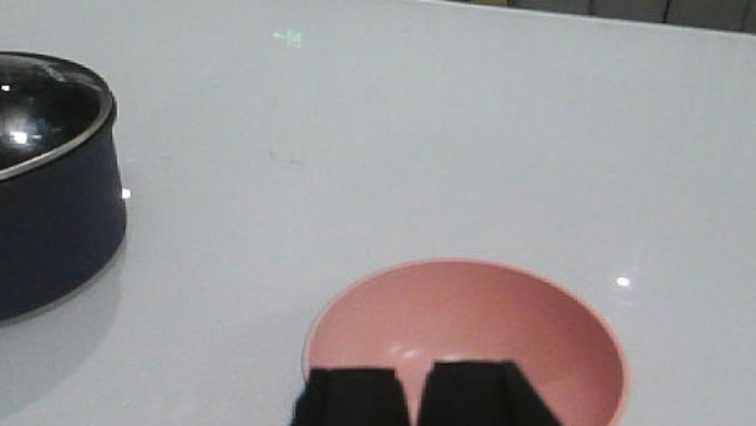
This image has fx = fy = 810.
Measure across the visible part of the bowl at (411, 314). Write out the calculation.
True size ≈ 13.2 cm
Edges: (318, 318), (625, 372)
Apparent size = √((625 − 318)² + (372 − 318)²) = 312 px
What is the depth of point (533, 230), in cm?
52.5
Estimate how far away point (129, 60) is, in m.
0.747
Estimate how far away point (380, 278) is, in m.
0.388
